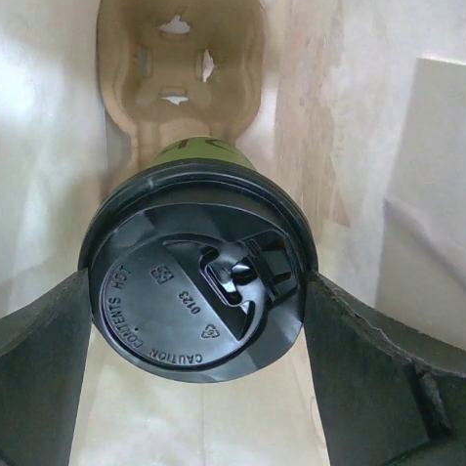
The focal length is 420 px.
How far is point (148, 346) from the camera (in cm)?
15.2
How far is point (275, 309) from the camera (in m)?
0.14
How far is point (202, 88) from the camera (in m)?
0.23
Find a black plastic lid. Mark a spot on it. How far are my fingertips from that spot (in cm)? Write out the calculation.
Where the fingertips would meet: pixel (198, 280), depth ~ 15.0 cm
Black plastic lid: pixel (197, 258), depth ~ 14.0 cm
Forward = object depth - fingertip depth = 14.0 - 15.0 = -1.0 cm
Right of the fingertips ~ 0.0 cm
Down from the fingertips ~ -0.8 cm
Distance = sqrt(forward**2 + right**2 + down**2) = sqrt((-1.0)**2 + 0.0**2 + (-0.8)**2) = 1.3 cm
